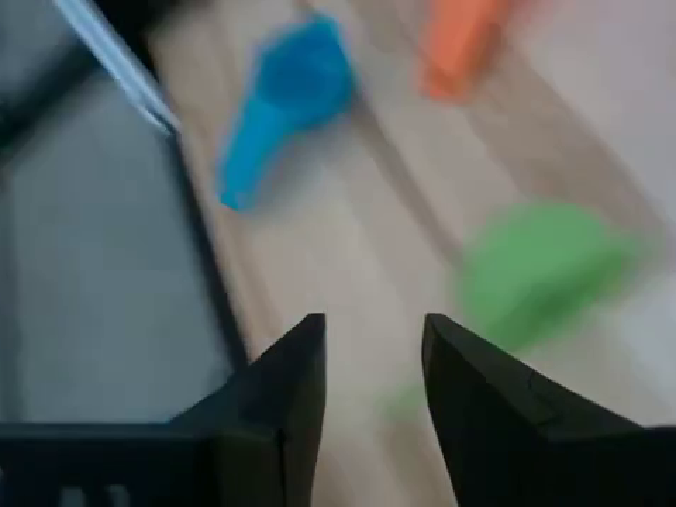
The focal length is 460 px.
Along the camera's viewing axis, the spot at pixel (349, 220) is 280 millimeters out.
In camera coordinates, the spot at pixel (216, 237) has a depth of 325 millimeters.
The estimated depth of the spot at pixel (240, 178) from the camera is 300 millimeters.
